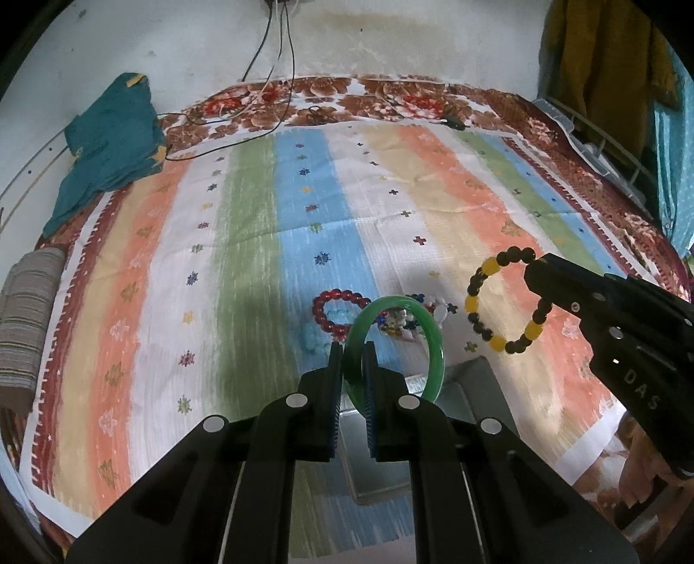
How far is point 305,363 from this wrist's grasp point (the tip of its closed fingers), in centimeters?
15.5

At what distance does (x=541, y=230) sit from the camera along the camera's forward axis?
0.429m

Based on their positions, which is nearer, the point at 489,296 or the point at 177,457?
the point at 177,457

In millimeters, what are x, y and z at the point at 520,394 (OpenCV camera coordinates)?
(194, 124, 242)

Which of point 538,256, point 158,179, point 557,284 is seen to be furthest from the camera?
point 158,179

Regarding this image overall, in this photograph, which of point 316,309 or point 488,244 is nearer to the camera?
point 316,309

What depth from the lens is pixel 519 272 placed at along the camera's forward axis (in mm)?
359

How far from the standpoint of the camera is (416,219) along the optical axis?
403 mm

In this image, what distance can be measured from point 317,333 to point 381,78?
37.07 inches

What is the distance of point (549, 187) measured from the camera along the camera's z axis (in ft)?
1.796

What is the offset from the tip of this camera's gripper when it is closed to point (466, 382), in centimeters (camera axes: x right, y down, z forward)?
(11.5, 6.1, 10.4)

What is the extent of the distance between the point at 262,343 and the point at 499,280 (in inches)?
12.99

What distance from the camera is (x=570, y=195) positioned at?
545mm

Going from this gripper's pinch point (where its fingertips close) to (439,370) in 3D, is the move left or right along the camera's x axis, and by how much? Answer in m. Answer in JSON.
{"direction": "right", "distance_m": 0.048}

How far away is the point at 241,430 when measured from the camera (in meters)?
0.068

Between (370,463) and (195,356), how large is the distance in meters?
0.220

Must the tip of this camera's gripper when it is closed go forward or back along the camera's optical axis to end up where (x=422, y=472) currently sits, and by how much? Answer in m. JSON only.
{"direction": "back", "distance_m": 0.080}

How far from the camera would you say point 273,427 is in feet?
0.217

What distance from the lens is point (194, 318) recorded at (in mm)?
290

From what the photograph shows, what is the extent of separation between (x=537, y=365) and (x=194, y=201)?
61.6cm

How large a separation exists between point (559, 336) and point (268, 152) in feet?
2.170

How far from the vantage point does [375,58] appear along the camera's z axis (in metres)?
0.709

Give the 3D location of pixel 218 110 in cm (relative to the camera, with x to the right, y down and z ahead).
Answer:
(-44.5, -58.8, 66.5)

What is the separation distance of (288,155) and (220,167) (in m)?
0.156

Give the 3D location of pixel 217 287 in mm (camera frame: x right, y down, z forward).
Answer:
(-176, 2, 318)

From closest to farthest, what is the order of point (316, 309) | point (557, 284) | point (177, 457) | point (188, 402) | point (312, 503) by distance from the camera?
point (177, 457)
point (557, 284)
point (312, 503)
point (188, 402)
point (316, 309)
